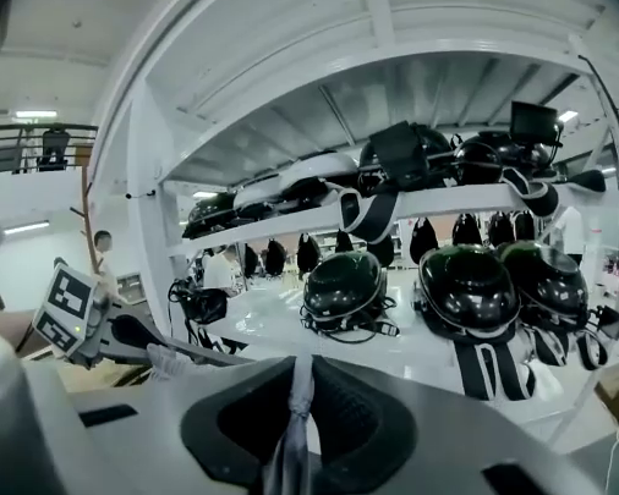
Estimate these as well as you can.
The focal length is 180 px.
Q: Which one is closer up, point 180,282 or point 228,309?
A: point 180,282
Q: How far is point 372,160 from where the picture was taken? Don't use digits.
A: five hundred twenty-four millimetres
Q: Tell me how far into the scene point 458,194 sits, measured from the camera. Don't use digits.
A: three hundred forty-four millimetres
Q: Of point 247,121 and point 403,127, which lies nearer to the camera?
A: point 403,127
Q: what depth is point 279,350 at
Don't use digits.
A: five hundred ninety-one millimetres
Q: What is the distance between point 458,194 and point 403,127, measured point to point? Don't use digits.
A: one hundred ninety-one millimetres
